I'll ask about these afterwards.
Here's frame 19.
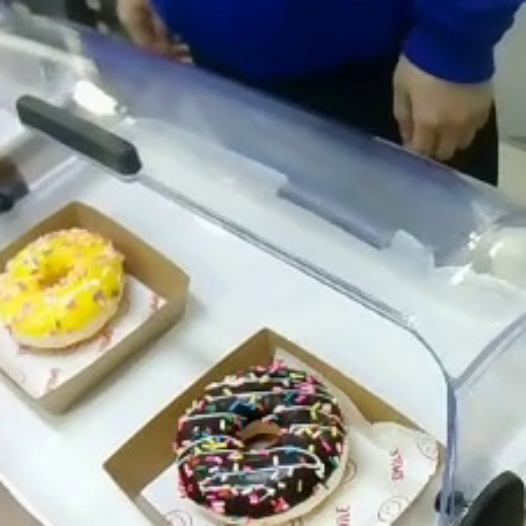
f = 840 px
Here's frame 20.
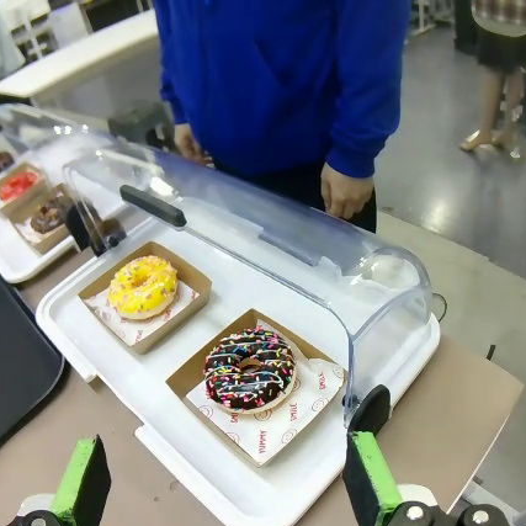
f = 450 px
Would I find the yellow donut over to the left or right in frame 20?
left
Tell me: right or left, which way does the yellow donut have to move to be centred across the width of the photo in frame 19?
right
